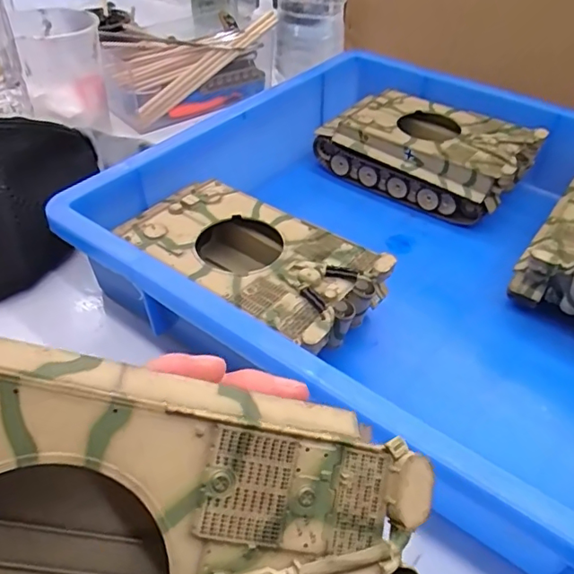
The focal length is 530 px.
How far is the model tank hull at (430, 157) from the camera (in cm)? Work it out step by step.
Opposite edges: (315, 131), (518, 181)
True span ≈ 19.0 cm
Apparent span = sqrt((518 - 315)^2 + (181 - 131)^2) = 209 px
Depth = focal length * true span / apparent span = 530 * 19.0 / 209 = 48.2 cm
